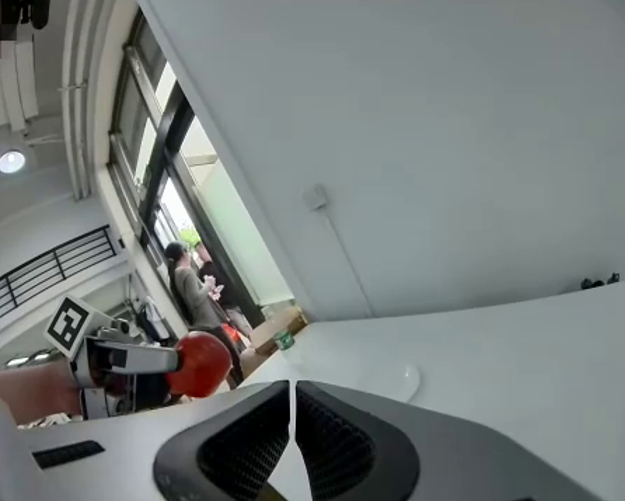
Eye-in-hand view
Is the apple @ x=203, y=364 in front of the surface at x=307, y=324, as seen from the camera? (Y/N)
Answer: Y.
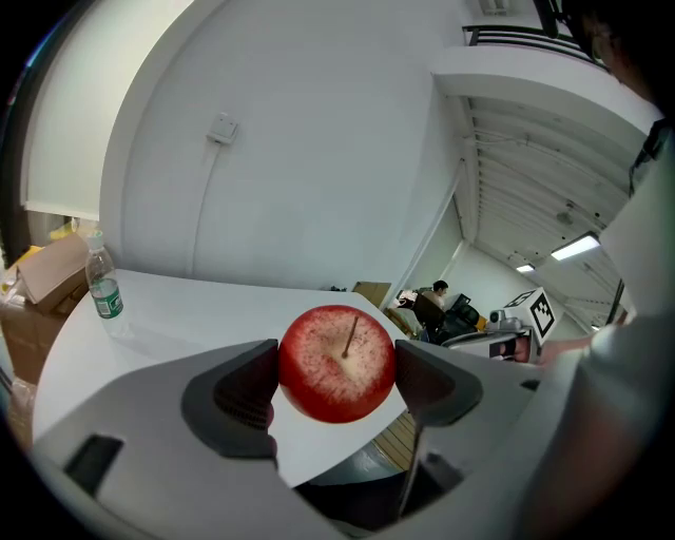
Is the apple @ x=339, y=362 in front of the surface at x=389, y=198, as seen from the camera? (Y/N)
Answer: Y.
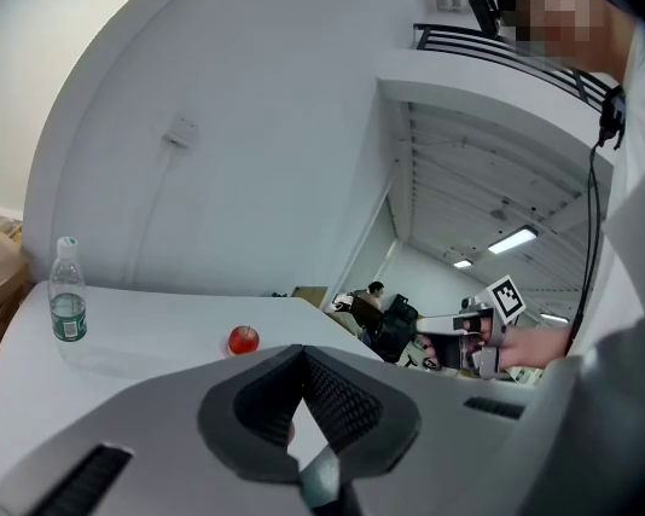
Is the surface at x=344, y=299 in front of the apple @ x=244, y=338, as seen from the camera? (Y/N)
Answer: N.
